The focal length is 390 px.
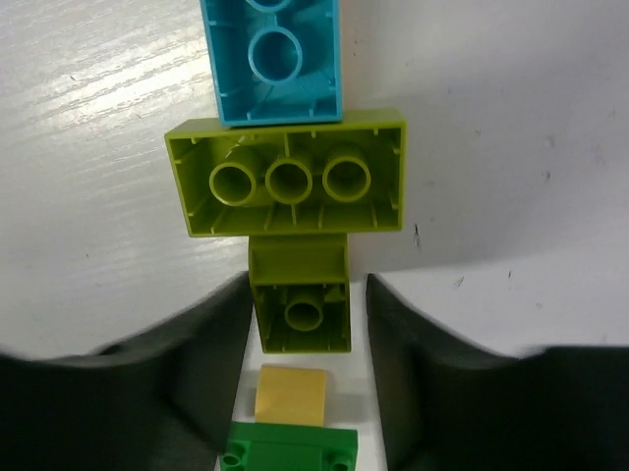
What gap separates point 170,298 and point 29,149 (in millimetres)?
78

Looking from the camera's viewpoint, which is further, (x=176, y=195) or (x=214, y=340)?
(x=176, y=195)

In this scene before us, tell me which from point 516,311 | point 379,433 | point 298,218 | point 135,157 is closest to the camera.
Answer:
point 298,218

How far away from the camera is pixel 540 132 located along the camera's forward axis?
0.427ft

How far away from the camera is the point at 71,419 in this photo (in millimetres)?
48

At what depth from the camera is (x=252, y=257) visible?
0.126m

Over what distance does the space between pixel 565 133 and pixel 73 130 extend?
171mm

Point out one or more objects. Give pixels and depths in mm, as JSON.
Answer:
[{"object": "wide lime brick", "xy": [285, 177], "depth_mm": 114}, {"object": "light blue brick", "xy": [270, 59], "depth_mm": 104}, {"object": "green brick", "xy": [290, 449], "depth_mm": 171}, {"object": "small lime brick", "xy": [300, 294], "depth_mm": 131}, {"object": "yellow brick", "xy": [290, 394], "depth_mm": 182}]

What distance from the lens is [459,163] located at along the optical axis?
0.136 meters

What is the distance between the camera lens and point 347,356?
18.2cm

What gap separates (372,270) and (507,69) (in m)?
0.086

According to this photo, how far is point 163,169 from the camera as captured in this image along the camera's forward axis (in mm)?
141

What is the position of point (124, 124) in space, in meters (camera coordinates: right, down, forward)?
(-0.069, -0.038, 0.133)

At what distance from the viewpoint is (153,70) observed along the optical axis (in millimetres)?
125

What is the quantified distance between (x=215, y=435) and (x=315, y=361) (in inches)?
3.55

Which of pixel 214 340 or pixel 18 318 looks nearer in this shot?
pixel 214 340

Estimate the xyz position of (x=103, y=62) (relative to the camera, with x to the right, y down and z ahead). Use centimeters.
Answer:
(-7.1, -5.6, 12.4)

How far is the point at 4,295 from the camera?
0.563 feet
